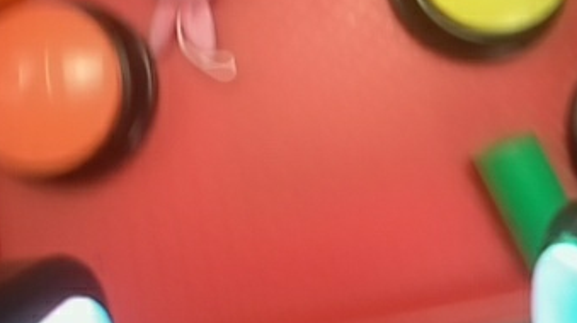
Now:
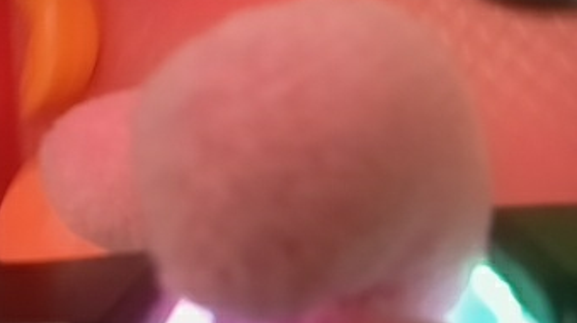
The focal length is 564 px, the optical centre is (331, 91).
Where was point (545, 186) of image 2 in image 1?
[337, 32]
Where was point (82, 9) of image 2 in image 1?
out of view
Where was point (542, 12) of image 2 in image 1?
out of view
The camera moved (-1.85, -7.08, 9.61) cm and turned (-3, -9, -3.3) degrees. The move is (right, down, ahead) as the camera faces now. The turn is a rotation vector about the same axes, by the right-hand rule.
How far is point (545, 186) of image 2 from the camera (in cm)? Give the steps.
In image 1: (337, 32)
Lens distortion: small
Without the rotation = (337, 32) rotated by (3, 9, 3.3) degrees = (431, 4)
Parallax in y = 4 - 186 = -182 px
Pixels from centre = 4 - 91 = -87 px
Depth = (focal length * move down - pixels from centre * move ahead) / parallax = (564 * (-7.08) - (-87) * 9.61) / (-182) = (-3993.12 - (-836.07)) / (-182) = -3157.05 / (-182) = 17.3 cm
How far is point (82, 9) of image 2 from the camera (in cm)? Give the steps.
In image 1: out of view, so can't triangulate
Depth by eye ~ 18.5 cm
